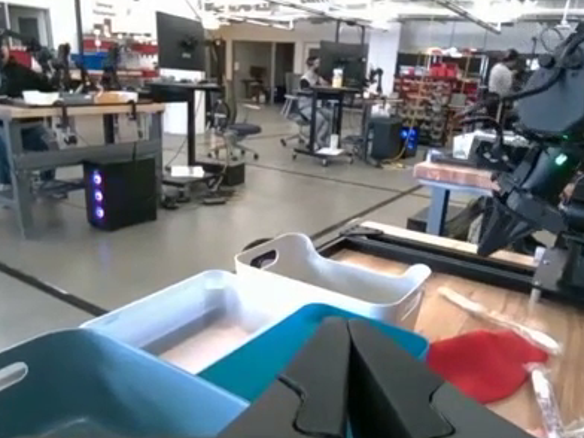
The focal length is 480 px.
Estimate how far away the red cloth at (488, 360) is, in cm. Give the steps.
True size ≈ 7.8 cm
Edges: (457, 337), (521, 385)
Size in pixels = √((521 − 457)² + (385 − 337)²) = 80 px
Distance from the camera = focal length × true size ÷ size in pixels = 480 × 7.8 ÷ 80 = 46.8 cm
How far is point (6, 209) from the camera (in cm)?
375.7
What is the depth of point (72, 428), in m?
0.385
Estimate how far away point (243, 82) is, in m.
5.515
